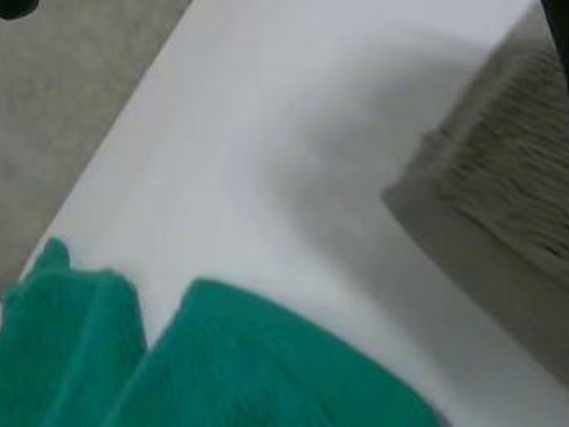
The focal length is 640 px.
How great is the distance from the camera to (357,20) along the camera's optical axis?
0.286 m

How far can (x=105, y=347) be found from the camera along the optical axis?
304 millimetres

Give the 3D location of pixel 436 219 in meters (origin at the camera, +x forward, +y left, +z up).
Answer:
(0.192, -0.045, -0.001)

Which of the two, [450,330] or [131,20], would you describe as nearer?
[450,330]

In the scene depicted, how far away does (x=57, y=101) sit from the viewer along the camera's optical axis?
561 mm

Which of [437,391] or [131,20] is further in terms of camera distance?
[131,20]

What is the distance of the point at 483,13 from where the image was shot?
217 millimetres

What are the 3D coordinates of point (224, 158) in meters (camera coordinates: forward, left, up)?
(0.333, 0.032, 0.029)

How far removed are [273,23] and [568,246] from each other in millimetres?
257

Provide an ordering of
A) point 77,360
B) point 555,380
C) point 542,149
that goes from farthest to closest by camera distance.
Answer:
point 77,360, point 542,149, point 555,380

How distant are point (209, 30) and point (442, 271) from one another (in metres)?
0.343

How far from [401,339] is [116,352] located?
163 millimetres

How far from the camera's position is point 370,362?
166 millimetres

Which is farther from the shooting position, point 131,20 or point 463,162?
point 131,20

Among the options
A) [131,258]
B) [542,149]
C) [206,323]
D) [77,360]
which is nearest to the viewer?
[542,149]

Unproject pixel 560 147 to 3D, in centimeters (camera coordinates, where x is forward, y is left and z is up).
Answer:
(16.5, -7.0, 1.7)

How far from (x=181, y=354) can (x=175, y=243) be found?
8.7cm

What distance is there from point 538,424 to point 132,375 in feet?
0.585

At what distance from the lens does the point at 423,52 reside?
0.235 m

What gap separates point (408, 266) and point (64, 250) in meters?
0.380

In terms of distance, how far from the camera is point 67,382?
0.304 m

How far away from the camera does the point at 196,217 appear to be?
327mm

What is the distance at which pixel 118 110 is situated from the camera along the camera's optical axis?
0.582 meters
